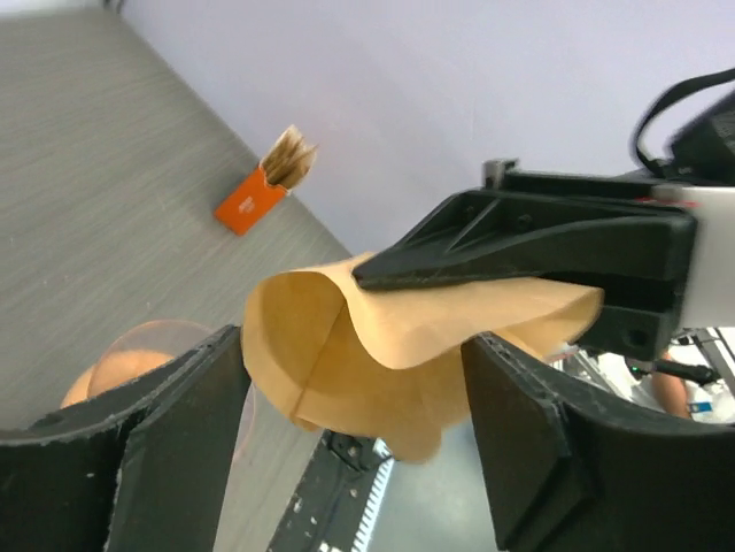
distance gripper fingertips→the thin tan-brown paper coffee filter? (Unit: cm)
1.4 cm.
